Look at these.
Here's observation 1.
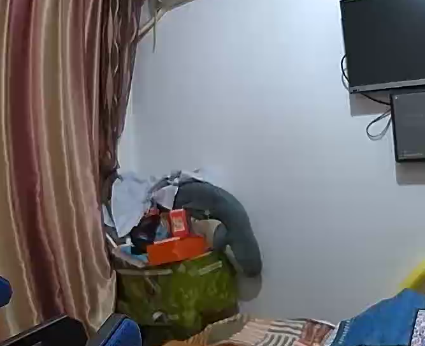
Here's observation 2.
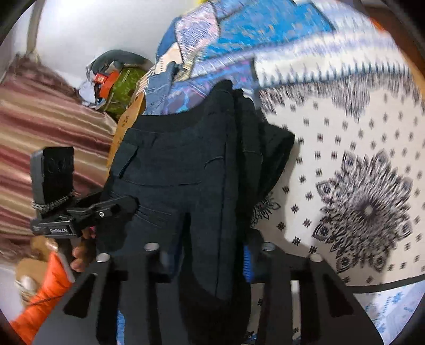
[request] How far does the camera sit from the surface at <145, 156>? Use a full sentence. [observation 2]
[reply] From the look of it, the surface at <145, 156> is 17 cm from the camera.
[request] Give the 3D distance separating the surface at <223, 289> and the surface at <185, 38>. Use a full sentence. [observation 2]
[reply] The vector from the surface at <223, 289> to the surface at <185, 38> has a length of 63 cm.
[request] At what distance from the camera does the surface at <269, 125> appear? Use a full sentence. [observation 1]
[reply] The camera sees the surface at <269, 125> at a depth of 188 cm.
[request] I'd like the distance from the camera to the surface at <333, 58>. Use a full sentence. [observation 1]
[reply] The camera sees the surface at <333, 58> at a depth of 168 cm.
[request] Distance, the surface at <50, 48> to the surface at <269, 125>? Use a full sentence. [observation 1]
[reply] The actual distance between the surface at <50, 48> and the surface at <269, 125> is close to 122 cm.
